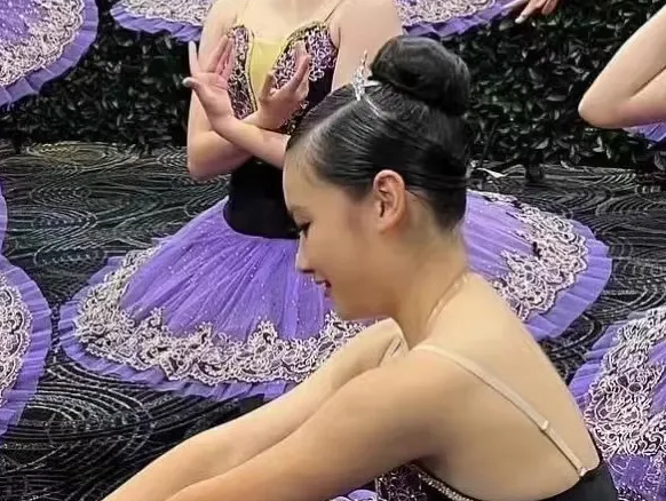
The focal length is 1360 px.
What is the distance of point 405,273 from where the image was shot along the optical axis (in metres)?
1.37

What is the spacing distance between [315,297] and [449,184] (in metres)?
0.99

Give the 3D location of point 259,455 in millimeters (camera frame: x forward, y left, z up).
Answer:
(1334, 72, -198)

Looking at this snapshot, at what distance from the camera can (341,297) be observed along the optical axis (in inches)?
55.5

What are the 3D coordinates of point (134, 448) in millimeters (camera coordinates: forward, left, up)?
(2810, 409, -409)

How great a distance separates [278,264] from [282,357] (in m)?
0.20

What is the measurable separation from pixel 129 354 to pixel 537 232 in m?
0.77

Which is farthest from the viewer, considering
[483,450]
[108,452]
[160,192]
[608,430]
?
[160,192]

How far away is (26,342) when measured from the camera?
2412 mm

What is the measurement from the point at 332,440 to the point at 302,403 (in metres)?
0.23

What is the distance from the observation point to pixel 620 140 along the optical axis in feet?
15.3

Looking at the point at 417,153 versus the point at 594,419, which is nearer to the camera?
the point at 417,153

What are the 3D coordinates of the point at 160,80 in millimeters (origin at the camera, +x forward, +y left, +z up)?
(5179, 658, 652)

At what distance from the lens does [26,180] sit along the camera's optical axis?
506 cm

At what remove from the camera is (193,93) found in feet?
7.53

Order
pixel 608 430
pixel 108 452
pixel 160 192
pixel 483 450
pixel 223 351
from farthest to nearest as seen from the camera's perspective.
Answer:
1. pixel 160 192
2. pixel 108 452
3. pixel 223 351
4. pixel 608 430
5. pixel 483 450

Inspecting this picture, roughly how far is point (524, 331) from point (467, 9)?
176 centimetres

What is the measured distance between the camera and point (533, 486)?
1.35 m

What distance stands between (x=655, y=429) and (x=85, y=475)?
122 cm

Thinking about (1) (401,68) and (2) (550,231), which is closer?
(1) (401,68)

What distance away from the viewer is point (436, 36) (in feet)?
10.3

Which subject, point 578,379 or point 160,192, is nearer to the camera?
point 578,379

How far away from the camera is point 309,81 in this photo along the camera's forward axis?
7.84 feet
